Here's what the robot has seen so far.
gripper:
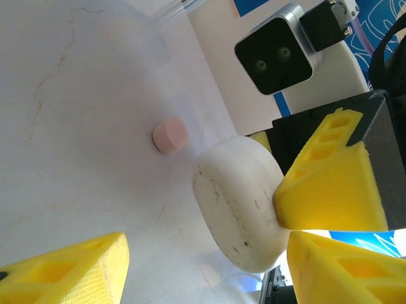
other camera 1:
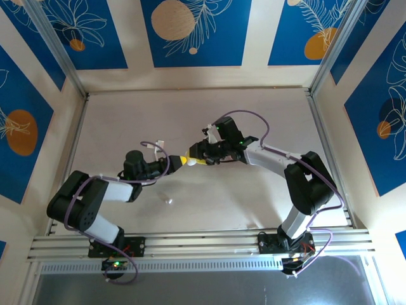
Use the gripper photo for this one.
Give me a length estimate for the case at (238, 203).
5.3cm.

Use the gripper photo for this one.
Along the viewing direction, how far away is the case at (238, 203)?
9.2cm.

